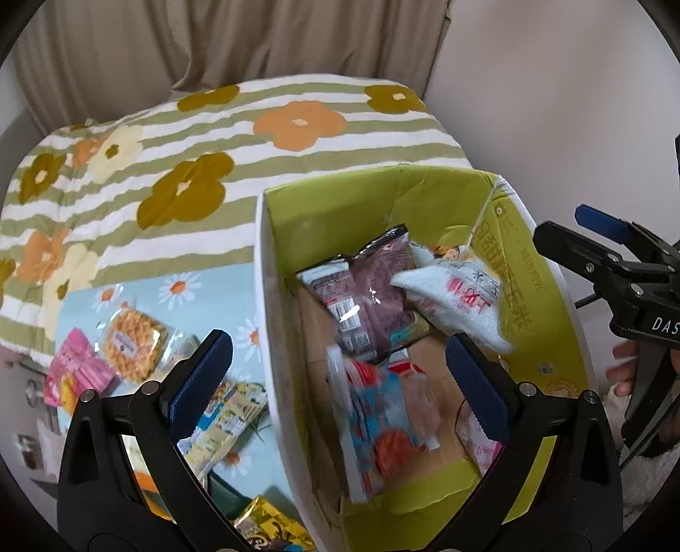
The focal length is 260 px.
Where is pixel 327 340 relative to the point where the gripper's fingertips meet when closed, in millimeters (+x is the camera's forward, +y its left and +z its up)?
(121, 13, -45)

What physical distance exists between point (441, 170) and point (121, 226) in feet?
2.31

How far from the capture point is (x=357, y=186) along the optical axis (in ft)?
0.71

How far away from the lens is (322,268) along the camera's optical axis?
0.23 m

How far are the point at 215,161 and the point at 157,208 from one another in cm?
20.6

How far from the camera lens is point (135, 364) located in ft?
0.67

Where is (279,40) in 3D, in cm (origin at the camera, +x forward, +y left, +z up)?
(80.3, 26.2, 93.8)

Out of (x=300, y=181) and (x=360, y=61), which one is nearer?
(x=300, y=181)

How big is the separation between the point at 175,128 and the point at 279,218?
2.783 ft

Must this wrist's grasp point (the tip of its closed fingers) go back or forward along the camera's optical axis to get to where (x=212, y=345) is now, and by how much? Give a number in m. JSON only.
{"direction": "back", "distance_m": 0.041}

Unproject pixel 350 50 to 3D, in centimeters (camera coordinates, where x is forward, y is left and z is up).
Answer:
(94.2, -4.7, 99.1)

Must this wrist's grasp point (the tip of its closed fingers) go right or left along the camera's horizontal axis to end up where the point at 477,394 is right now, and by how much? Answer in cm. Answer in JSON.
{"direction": "right", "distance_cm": 4.9}

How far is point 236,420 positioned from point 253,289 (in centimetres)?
15.2

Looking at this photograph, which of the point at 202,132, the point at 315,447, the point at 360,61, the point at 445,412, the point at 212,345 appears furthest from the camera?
the point at 360,61

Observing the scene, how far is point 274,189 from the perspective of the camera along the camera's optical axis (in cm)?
19.0

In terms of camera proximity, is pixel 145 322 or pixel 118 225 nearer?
pixel 145 322

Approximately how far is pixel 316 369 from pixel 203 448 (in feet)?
0.43

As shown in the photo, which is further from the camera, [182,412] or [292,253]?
[292,253]

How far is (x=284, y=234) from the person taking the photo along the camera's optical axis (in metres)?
0.21

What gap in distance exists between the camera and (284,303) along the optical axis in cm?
21.7

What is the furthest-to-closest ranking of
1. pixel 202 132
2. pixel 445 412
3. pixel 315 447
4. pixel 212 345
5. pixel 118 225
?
pixel 202 132, pixel 118 225, pixel 445 412, pixel 315 447, pixel 212 345

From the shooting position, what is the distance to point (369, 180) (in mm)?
218

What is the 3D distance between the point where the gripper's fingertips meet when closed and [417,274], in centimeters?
9.4

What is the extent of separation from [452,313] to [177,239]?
555 mm

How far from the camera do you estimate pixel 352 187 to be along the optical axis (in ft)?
0.71

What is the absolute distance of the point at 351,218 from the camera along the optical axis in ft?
0.78

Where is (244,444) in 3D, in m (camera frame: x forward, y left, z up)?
(0.203, 0.098, -0.187)
